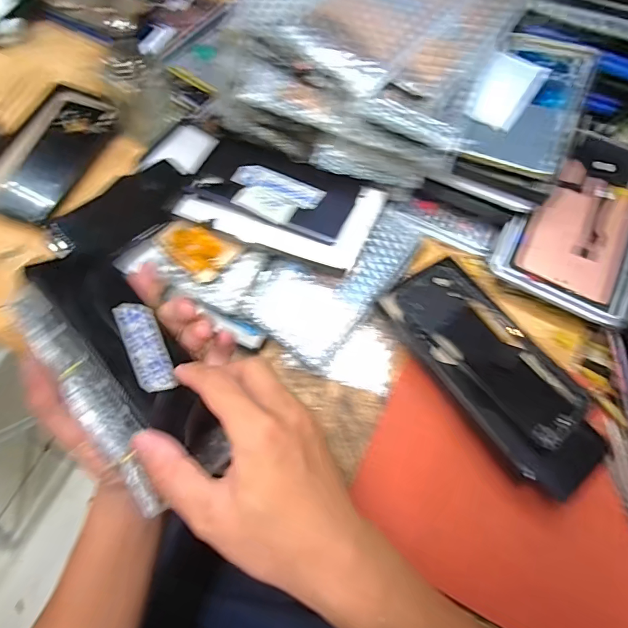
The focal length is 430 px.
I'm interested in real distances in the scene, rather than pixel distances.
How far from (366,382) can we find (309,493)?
15.3cm

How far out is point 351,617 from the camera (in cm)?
22.9

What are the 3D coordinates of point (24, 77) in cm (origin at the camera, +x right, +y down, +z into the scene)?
(-32.9, -26.9, 44.9)

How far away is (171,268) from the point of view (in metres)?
0.375

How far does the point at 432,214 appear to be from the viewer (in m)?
0.424

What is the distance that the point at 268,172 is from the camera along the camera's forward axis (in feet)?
1.312

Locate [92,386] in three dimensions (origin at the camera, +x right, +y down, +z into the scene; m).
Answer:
(-0.135, 0.044, 0.252)

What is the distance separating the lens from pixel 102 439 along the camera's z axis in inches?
9.62

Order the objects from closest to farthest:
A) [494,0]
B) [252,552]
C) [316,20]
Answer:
[252,552] < [316,20] < [494,0]

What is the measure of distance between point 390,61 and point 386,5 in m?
0.050

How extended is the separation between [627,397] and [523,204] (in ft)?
0.573

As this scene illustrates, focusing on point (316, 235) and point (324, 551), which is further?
point (316, 235)

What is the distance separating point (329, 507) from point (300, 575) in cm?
3.6

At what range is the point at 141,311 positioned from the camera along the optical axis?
306 millimetres

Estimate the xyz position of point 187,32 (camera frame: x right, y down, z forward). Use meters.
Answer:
(-0.152, -0.336, 0.486)

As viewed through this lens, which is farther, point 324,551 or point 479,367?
point 479,367

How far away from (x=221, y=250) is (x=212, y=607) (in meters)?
0.355

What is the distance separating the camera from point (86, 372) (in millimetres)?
257

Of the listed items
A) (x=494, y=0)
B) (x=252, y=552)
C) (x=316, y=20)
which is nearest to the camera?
(x=252, y=552)

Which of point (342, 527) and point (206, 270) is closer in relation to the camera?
point (342, 527)

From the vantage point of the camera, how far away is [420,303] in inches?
15.08

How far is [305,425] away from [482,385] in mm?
169

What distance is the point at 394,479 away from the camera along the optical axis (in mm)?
339
